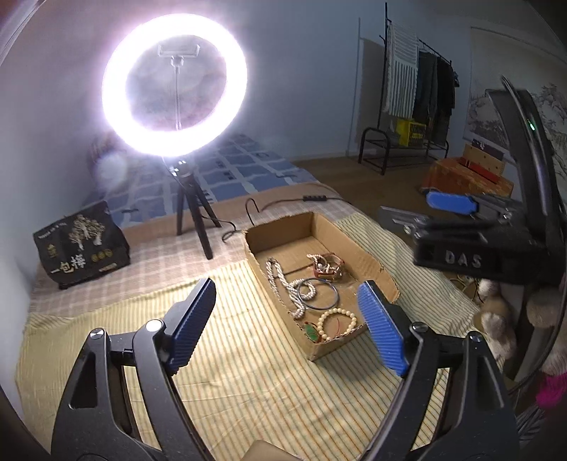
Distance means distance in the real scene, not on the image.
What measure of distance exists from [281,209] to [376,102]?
2135 millimetres

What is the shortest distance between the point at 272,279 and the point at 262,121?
61.88 inches

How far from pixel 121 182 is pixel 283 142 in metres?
1.369

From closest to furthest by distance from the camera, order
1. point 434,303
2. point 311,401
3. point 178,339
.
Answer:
point 178,339
point 311,401
point 434,303

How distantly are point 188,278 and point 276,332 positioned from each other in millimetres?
199

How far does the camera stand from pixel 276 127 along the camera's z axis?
1.716 metres

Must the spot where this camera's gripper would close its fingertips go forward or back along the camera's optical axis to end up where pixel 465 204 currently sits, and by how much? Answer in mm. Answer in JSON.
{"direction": "forward", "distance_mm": 28}

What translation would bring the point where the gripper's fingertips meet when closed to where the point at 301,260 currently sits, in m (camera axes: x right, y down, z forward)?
(0.034, 0.037, 0.295)

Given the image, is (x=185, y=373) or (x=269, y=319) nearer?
(x=185, y=373)

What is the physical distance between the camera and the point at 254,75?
4.536 feet

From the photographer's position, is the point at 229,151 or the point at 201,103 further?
the point at 229,151

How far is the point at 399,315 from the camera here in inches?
3.25

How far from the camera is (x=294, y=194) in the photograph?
26.66 inches

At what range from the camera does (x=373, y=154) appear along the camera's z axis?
226.2 centimetres

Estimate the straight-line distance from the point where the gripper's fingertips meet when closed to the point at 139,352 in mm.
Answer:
92

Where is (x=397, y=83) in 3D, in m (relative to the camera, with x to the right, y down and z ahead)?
(1.013, -1.261, 1.472)

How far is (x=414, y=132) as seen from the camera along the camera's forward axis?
1.814 meters

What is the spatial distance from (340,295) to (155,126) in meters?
0.436

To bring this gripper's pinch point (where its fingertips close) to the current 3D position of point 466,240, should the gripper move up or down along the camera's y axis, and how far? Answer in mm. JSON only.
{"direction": "up", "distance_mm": 26}

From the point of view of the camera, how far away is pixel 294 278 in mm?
389

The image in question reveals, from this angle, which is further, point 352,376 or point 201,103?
point 201,103

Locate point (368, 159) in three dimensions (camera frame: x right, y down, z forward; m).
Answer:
(0.872, -0.670, 2.075)

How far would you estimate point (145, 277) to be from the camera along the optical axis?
14.57 inches

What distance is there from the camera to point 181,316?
0.083 m

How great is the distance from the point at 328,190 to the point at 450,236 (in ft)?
2.114

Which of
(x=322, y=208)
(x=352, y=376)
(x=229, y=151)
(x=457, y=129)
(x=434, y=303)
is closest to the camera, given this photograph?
(x=352, y=376)

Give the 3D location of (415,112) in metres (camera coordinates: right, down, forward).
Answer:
(1.403, -1.187, 1.800)
